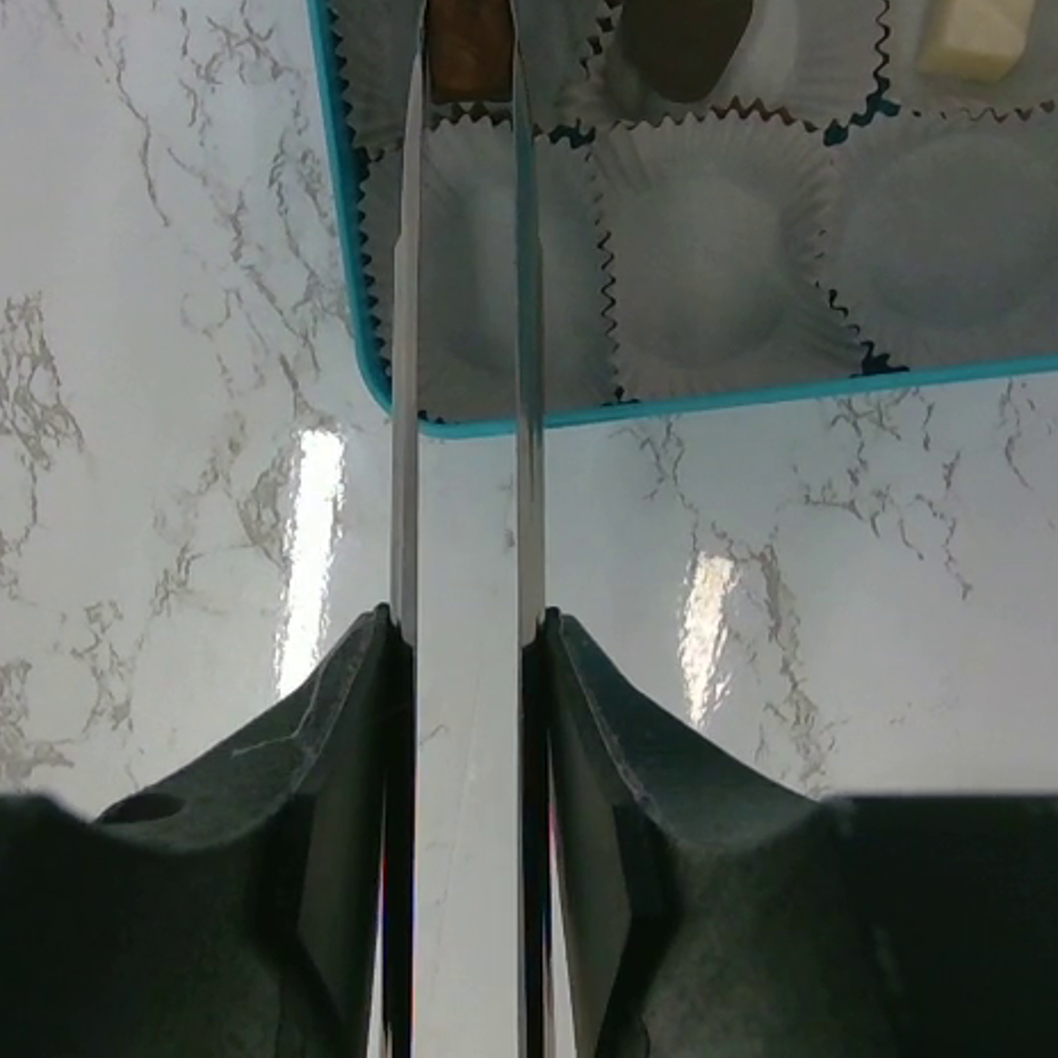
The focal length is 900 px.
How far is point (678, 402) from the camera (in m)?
0.191
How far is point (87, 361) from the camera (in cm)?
26.5
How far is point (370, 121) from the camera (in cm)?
21.8
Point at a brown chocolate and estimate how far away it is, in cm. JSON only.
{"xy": [682, 10], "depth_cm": 21.2}
